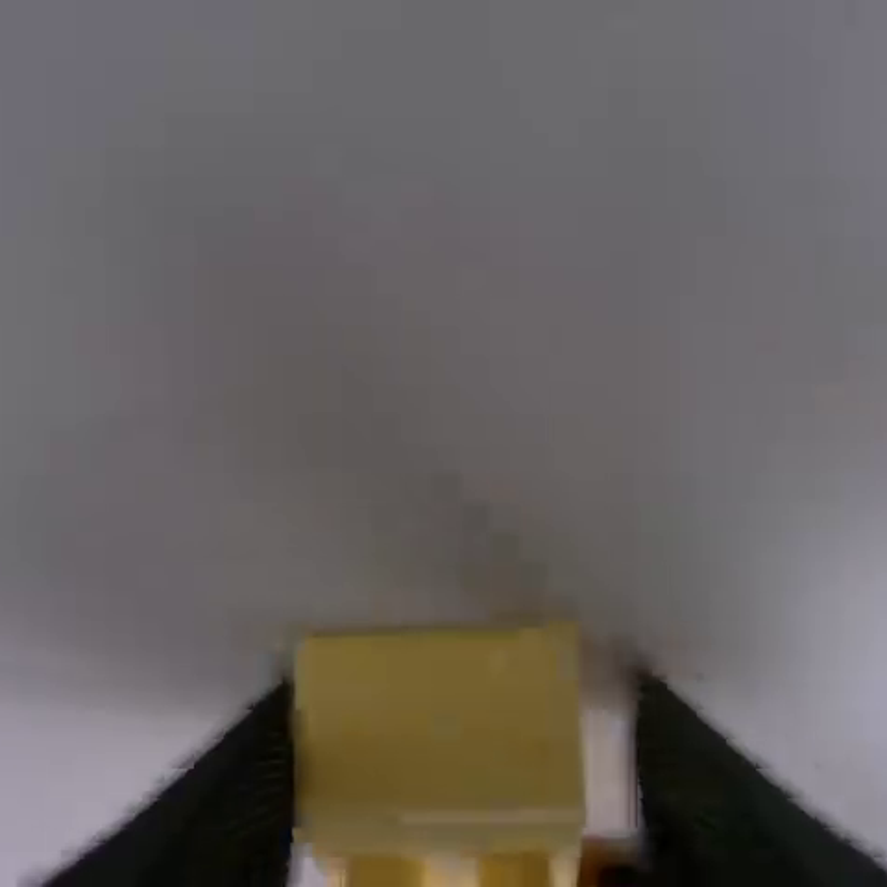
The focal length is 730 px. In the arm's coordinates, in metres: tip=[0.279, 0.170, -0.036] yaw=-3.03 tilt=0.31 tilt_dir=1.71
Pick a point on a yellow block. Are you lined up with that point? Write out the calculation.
Yellow block: at (440, 732)
Spot straight below the gripper: (467, 717)
Gap right in the image ≈ -0.003 m
Gap up in the image ≈ 0.011 m (measured in the arm's xy plane; from this camera angle, the point appears below the landing spot)
Image right, in the arm's axes = (cos(yaw), sin(yaw)) = (cos(-3.03), sin(-3.03)) = (-0.994, -0.111)
Image up, in the arm's axes = (-sin(yaw), cos(yaw)) = (0.111, -0.994)
Move = gap right × image right + gap up × image up = -0.003 × (-0.994, -0.111) + 0.011 × (0.111, -0.994) = (0.004, -0.011) m
Goal = tip + move = (0.279, 0.170) + (0.004, -0.011) = (0.283, 0.159) m
Distance to move = √(0.004² + (-0.011)²) = 0.012 m
Lined up (within 0.02 m)? 0.012 < 0.02, so yes
